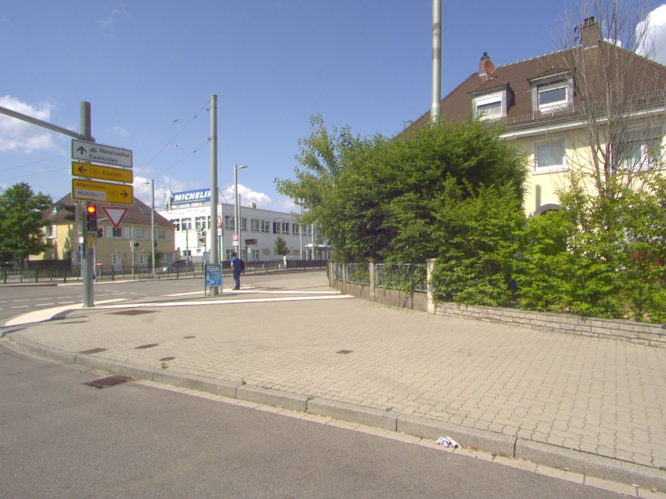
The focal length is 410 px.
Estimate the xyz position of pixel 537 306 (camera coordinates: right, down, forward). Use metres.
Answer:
(3.72, 1.01, 7.30)

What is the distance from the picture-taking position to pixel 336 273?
17498mm

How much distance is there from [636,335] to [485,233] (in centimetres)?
316

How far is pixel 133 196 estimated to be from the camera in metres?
14.5

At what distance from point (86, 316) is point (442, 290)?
29.7ft

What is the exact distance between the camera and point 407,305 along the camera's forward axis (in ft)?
34.8

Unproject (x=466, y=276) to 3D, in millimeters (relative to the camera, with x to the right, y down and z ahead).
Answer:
(2853, 557, 8647)

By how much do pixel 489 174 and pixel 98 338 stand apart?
9851 millimetres

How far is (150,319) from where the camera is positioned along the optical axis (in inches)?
396

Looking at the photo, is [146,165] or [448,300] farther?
[146,165]

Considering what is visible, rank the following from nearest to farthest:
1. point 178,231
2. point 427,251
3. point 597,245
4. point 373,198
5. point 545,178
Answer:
point 597,245 < point 427,251 < point 373,198 < point 545,178 < point 178,231

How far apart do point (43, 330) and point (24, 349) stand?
1.39 meters

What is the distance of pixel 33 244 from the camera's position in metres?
43.2

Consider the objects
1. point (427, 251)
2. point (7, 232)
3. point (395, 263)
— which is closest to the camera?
point (427, 251)

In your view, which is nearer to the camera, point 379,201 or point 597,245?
point 597,245

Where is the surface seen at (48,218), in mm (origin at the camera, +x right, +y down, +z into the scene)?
(-28267, -2935, 43103)

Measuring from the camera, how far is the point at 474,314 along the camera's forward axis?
829 cm

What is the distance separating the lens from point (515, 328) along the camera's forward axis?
23.9ft

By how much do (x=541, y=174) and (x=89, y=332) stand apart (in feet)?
52.7

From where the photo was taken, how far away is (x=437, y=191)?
9625 mm

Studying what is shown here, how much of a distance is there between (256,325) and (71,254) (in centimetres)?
4725

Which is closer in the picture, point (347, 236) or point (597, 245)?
point (597, 245)

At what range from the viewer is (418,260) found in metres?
10.4
